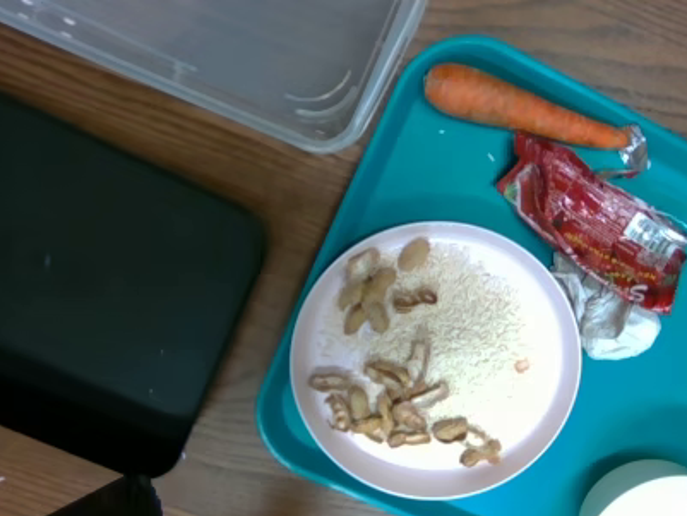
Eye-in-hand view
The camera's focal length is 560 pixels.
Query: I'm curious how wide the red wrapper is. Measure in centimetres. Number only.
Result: 5.3
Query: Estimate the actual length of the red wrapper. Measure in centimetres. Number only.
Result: 12.2
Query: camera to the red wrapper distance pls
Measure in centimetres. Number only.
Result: 34.6
